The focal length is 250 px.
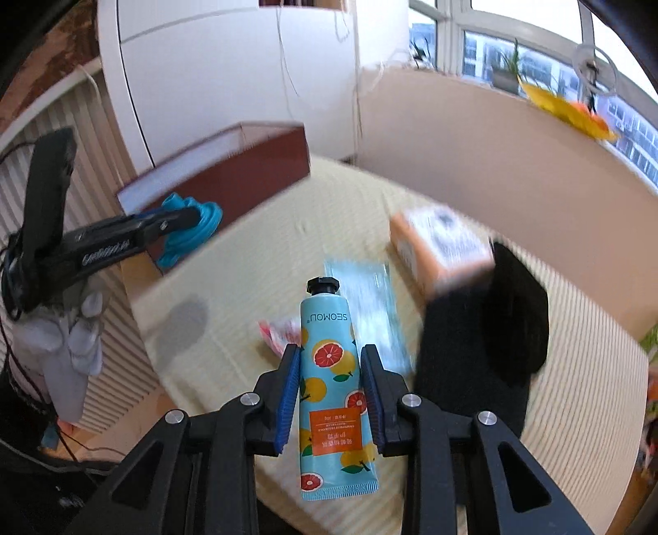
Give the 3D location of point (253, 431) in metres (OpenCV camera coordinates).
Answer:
(-0.023, 0.045, 0.065)

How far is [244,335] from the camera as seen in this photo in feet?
0.772

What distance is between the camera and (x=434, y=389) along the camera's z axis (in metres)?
0.167

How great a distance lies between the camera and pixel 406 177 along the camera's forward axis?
693 mm

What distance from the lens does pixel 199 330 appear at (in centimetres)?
24.0

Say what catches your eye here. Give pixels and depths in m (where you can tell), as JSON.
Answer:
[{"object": "box", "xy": [230, 173], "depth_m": 0.305}, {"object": "black fuzzy sock", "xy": [485, 342], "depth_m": 0.185}, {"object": "orange tissue pack", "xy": [436, 247], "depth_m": 0.236}, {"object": "clear plastic packet", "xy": [370, 305]}, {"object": "red-white sachet", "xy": [280, 333], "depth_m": 0.220}]

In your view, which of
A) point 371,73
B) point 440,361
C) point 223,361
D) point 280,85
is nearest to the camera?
point 440,361

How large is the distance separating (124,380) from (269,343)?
3.043ft

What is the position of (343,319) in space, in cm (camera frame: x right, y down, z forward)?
(0.7, 1.7, 11.9)

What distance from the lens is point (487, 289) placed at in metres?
0.204

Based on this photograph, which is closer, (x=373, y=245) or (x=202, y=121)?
(x=373, y=245)

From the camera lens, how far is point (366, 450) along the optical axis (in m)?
0.081

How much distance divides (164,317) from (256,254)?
139 millimetres

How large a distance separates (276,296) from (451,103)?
603mm

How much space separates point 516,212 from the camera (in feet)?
1.603

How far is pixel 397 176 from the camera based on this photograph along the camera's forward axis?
714mm

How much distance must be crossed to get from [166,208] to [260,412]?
177 mm

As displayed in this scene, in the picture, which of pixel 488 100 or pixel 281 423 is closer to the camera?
pixel 281 423
